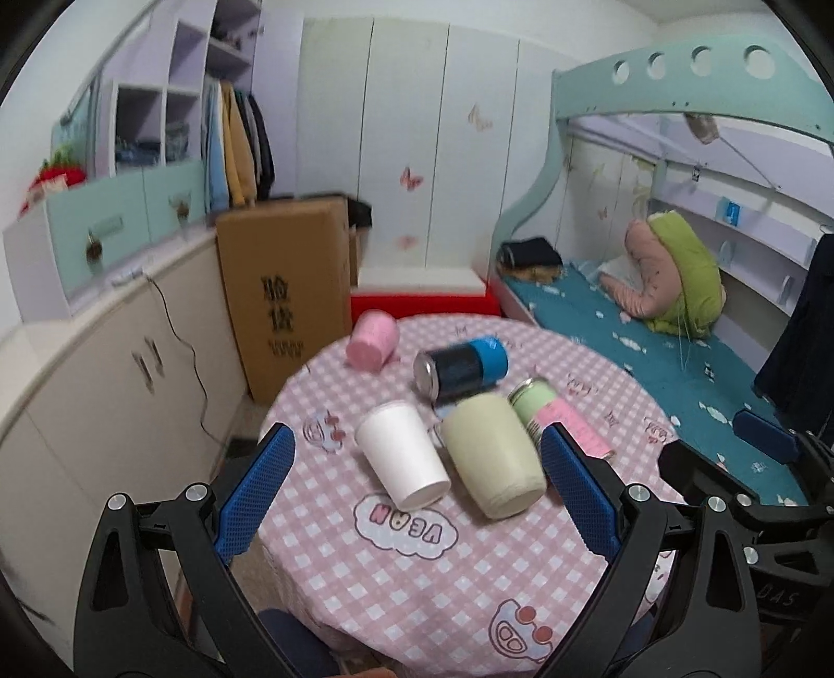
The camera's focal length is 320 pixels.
depth to the white paper cup located at (401, 462) (centimetres): 26.5
the pink cup located at (371, 342) width estimate (centimetres): 7.2
farther from lens, the pale green cup located at (495, 454) or the blue cover located at (651, 355): blue cover
which farther the cardboard box located at (283, 292) or the pink checked cloth located at (417, 584): cardboard box
